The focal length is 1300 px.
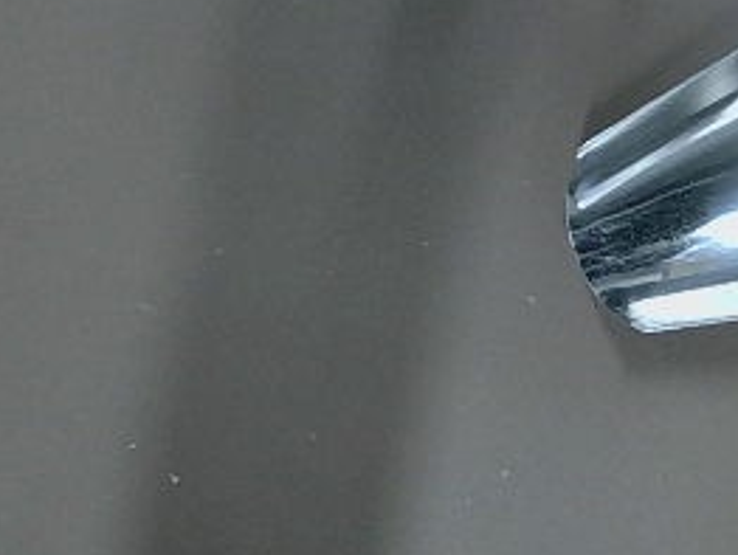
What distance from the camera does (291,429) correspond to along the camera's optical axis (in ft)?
1.572

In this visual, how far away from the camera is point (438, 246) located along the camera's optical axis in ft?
1.556

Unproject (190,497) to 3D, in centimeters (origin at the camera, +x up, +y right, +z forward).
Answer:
(-7.8, -6.3, 48.3)

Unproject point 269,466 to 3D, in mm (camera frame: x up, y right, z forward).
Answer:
(-68, -35, 480)

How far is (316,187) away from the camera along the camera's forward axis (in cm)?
48.2

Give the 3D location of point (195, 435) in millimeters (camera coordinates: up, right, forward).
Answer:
(-56, -61, 484)

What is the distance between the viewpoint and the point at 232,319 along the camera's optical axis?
0.484 m

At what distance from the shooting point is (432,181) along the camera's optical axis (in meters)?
0.476

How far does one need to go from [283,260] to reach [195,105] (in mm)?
66

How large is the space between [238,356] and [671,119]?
0.177 meters

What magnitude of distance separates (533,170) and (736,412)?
114 mm

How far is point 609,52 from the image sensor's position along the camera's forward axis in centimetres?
46.8

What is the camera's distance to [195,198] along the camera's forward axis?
1.602ft

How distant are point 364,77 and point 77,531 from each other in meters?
0.193

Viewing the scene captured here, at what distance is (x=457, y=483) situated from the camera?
0.469 m

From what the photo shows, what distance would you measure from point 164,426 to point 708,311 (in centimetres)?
19.9

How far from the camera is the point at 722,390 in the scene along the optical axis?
457mm

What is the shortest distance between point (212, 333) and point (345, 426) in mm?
59
